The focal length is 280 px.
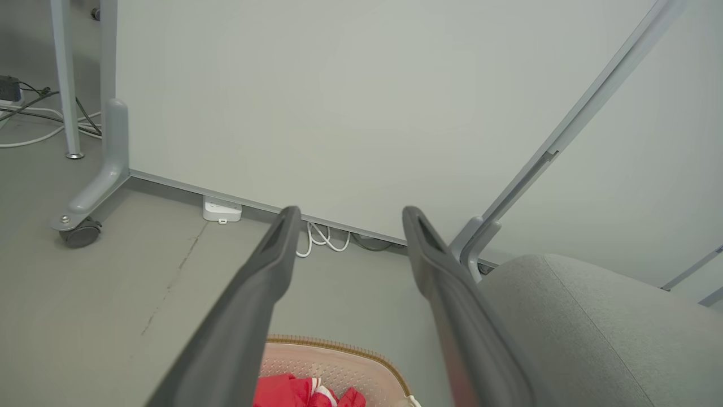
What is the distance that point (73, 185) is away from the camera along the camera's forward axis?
0.630 metres

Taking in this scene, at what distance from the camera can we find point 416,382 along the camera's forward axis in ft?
1.965

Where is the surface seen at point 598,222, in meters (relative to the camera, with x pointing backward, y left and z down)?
(-0.914, -0.809, 0.095)

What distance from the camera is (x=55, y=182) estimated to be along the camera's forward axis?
24.21 inches

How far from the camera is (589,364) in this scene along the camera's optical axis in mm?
412

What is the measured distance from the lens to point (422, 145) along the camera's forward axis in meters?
0.681

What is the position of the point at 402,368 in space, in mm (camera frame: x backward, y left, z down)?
(-612, -95, 390)

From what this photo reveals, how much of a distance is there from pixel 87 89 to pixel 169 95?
2.153 feet

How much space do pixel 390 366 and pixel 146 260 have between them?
530 mm

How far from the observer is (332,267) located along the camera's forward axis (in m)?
0.768

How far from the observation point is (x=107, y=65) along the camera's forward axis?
51.2 centimetres

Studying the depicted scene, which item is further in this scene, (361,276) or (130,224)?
(361,276)

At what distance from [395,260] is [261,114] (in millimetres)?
594

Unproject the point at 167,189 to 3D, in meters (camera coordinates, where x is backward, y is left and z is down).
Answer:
(-0.744, 0.524, -0.015)

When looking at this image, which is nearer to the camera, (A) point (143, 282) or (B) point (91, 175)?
(A) point (143, 282)

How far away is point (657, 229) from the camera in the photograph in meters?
0.967

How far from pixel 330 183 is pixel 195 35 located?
411mm

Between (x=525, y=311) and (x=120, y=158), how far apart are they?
0.923m

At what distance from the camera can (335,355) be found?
1.435 ft

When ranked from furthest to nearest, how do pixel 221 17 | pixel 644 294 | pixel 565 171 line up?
pixel 565 171, pixel 644 294, pixel 221 17

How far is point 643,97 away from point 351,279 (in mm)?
883

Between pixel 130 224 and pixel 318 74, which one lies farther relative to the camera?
pixel 130 224

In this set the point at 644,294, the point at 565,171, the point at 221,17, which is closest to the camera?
the point at 221,17
